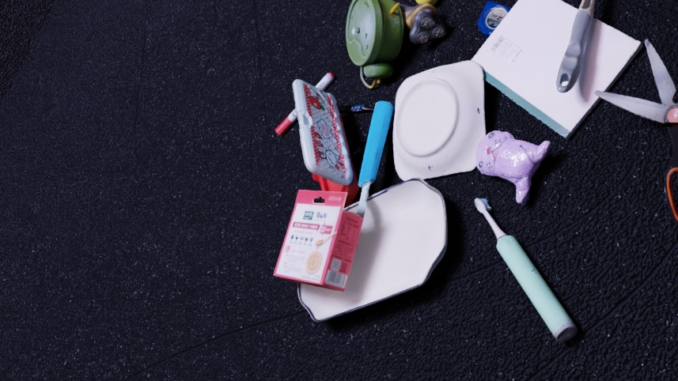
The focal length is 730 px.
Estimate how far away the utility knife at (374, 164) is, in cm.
105.3
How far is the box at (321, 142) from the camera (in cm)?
110.8
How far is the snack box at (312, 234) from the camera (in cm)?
100.4
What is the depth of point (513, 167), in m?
0.896
